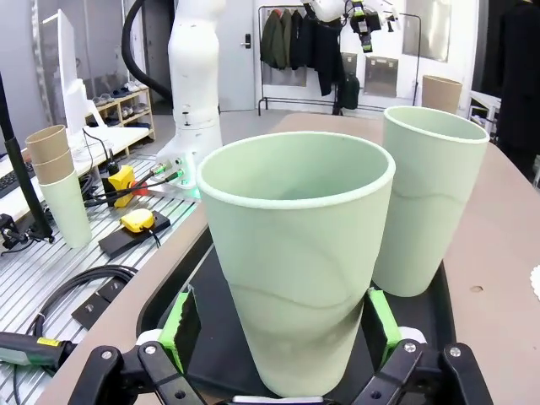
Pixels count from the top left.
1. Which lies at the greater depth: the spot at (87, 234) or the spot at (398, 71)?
The spot at (398, 71).
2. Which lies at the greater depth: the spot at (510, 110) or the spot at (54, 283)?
The spot at (510, 110).
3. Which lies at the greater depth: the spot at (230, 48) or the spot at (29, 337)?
The spot at (230, 48).
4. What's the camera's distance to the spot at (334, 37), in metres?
3.17 m.
